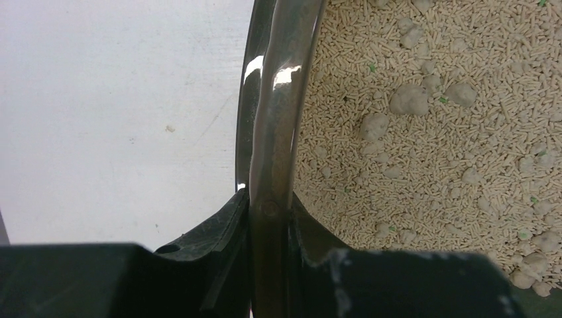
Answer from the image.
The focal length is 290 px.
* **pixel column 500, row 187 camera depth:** 17.8 cm
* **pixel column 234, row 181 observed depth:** 24.6 cm
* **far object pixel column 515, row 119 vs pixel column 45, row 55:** pixel column 45, row 55
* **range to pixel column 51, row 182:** 29.2 cm
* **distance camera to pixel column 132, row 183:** 27.0 cm
